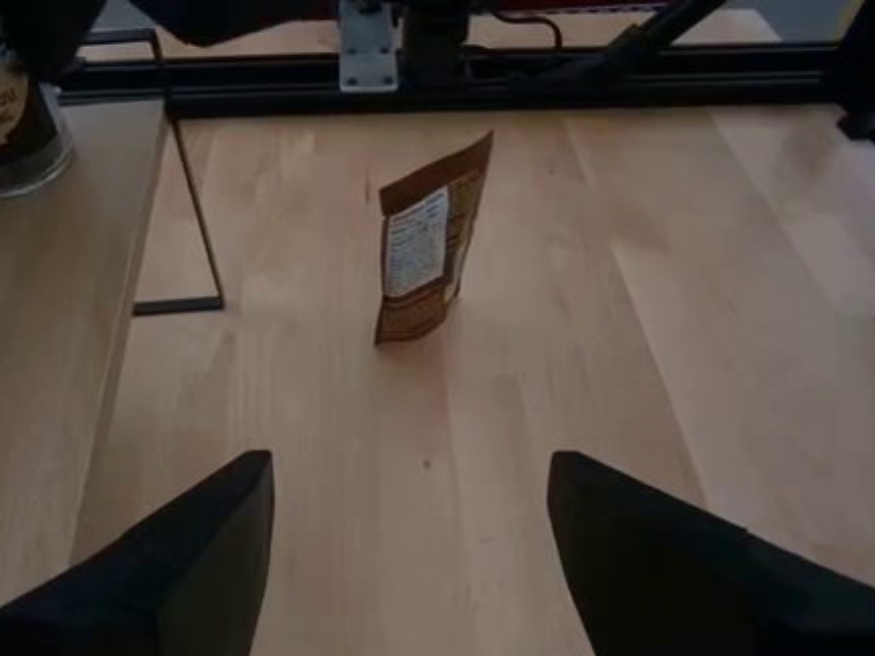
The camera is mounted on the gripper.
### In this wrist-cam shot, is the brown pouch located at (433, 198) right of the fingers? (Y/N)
Y

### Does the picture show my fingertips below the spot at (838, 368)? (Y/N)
Y

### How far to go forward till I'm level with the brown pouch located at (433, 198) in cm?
25.1cm

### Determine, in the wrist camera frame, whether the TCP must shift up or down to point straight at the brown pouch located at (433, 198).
up

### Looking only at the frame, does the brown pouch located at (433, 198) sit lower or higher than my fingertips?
higher

